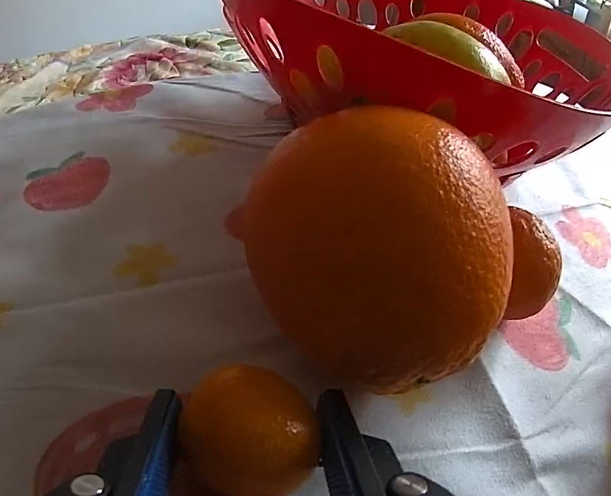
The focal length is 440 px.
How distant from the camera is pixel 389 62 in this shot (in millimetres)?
129

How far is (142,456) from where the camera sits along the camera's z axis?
3.06 inches

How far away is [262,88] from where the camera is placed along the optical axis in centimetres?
29.9

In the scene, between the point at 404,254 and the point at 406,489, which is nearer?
the point at 406,489

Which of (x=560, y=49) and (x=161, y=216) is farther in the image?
(x=560, y=49)

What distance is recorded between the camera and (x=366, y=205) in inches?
3.83

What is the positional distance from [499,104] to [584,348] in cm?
11.5

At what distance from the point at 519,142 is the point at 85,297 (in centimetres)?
17.5

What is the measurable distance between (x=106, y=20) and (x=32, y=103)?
3.627ft

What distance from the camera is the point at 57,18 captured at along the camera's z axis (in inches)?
59.42

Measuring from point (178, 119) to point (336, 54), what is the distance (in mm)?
149

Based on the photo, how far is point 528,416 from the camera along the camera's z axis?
13.8 centimetres

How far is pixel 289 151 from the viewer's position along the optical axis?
11.4cm

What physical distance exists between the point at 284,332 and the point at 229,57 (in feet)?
3.503

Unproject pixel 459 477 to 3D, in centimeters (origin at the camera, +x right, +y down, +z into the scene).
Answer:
(5.1, 7.1, 11.9)

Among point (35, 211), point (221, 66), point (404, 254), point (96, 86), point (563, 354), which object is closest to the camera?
point (404, 254)

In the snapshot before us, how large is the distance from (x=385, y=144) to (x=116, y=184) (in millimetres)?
152

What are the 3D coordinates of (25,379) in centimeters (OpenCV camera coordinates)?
(-9.5, 4.4, 12.2)

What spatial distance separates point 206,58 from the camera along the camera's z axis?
1018 mm

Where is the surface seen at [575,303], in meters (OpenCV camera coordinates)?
(0.135, 0.023, 0.185)

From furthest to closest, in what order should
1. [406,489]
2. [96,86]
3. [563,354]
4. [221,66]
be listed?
[221,66] > [96,86] > [563,354] > [406,489]

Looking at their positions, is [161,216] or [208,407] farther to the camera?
[161,216]

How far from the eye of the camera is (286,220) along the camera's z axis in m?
0.106
